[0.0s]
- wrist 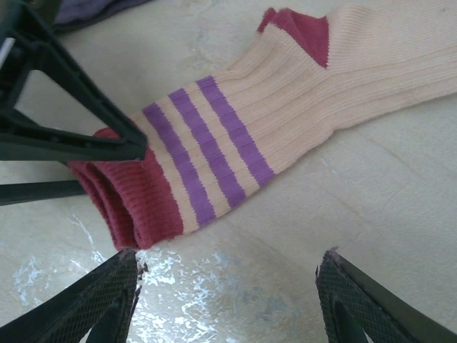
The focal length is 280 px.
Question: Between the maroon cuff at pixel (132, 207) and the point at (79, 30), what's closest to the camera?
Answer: maroon cuff at pixel (132, 207)

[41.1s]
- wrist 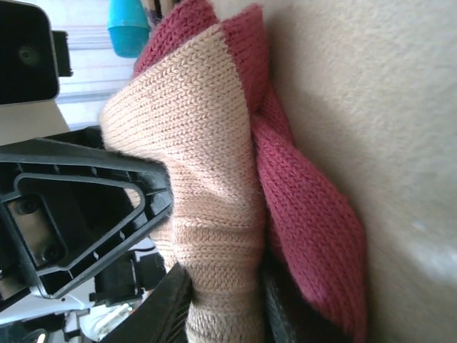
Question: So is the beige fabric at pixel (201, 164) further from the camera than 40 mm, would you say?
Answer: Yes.

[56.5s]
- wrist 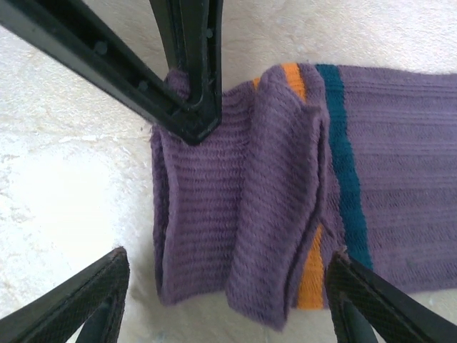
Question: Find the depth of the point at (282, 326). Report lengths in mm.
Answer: 98

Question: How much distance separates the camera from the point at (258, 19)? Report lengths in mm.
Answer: 129

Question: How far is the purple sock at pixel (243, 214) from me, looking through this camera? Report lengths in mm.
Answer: 102

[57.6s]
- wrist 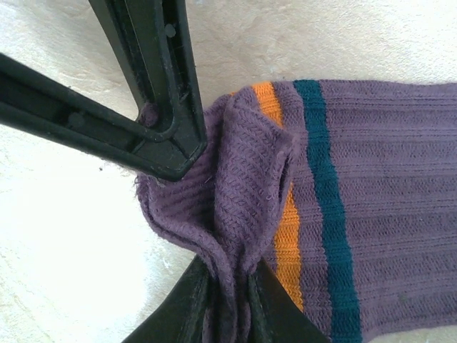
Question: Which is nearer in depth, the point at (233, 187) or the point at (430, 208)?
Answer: point at (233, 187)

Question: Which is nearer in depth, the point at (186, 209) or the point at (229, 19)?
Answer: point at (186, 209)

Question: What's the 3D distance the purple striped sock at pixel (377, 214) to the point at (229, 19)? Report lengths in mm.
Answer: 99

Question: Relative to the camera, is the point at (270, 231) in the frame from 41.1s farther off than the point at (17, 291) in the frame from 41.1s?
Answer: No.

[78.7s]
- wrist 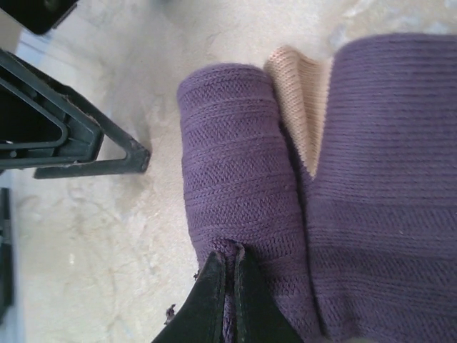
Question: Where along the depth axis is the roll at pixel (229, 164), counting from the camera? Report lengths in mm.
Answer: 86

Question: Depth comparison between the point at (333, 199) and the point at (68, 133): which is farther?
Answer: point at (68, 133)

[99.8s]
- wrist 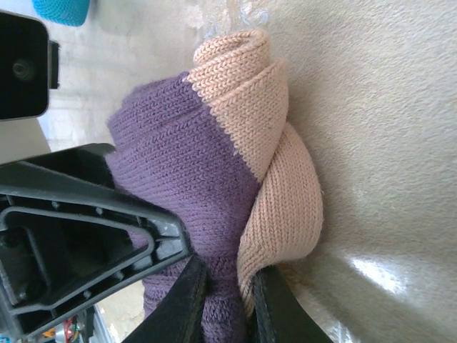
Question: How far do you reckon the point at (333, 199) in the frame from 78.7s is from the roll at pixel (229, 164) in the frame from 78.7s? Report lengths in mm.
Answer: 35

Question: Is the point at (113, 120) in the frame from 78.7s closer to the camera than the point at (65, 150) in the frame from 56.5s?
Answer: No.

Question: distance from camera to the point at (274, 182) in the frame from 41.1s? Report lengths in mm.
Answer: 69

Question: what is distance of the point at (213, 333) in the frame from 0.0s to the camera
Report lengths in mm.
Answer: 159

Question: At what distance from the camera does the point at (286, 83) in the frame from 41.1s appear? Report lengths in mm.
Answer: 77

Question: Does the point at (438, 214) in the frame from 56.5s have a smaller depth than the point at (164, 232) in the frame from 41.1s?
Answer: No.

